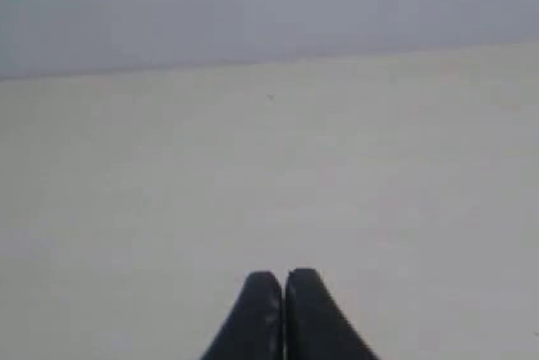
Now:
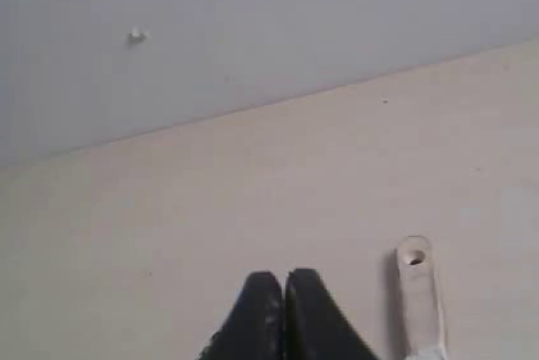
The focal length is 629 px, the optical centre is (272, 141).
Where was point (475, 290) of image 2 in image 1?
hidden
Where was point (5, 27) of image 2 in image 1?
out of view
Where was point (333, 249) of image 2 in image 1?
[200, 283]
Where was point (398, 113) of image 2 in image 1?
[283, 118]
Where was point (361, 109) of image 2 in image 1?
[244, 104]
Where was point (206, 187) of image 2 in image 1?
[64, 175]
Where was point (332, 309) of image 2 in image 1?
on the gripper
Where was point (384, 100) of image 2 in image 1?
[269, 98]
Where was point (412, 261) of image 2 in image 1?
hidden
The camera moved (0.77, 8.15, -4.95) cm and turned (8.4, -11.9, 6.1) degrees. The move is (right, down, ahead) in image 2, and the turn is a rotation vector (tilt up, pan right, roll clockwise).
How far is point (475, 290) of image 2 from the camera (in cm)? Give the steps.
Same point in image 1: hidden, so can't triangulate
Depth ≈ 38.2 cm
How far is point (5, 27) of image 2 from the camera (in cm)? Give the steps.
Same point in image 1: out of view, so can't triangulate
Depth ≈ 79.2 cm
